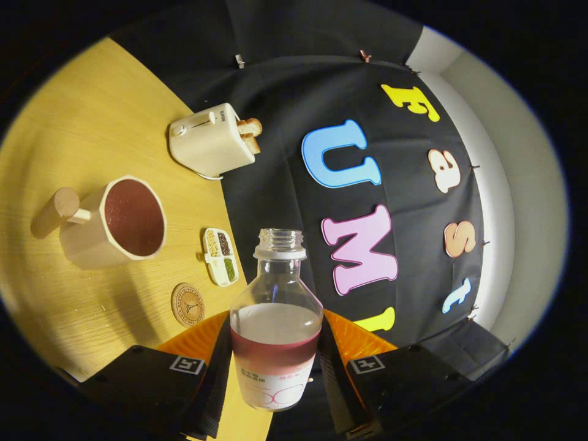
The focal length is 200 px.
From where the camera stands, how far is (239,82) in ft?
2.444

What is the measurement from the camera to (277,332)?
9.3 cm

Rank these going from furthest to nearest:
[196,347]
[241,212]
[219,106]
1. [241,212]
2. [219,106]
3. [196,347]

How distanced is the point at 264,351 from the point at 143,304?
0.196 m

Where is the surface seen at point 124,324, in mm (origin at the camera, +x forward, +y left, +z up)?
(130, 186, -131)

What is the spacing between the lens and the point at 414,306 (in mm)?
757

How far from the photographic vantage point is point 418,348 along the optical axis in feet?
0.208

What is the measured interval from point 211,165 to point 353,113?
68.5 centimetres

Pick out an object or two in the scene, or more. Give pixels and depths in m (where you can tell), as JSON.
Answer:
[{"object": "clear uncapped bottle", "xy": [278, 306]}, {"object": "small round wooden coaster", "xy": [188, 304], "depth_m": 0.257}, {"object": "pale cup", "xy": [117, 224]}, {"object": "wooden table", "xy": [85, 123]}, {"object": "cream toaster", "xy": [211, 140], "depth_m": 0.347}]

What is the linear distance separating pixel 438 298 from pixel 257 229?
0.992 meters

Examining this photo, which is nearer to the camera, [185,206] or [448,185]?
[185,206]

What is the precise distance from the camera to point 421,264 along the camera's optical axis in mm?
759

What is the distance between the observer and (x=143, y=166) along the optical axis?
0.259 m

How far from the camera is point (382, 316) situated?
2.459 feet

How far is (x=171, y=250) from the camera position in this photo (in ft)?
0.931

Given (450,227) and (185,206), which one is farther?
(450,227)

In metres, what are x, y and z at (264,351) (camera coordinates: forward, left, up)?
(0.089, 0.015, -0.085)

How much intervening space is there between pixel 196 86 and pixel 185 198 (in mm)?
844
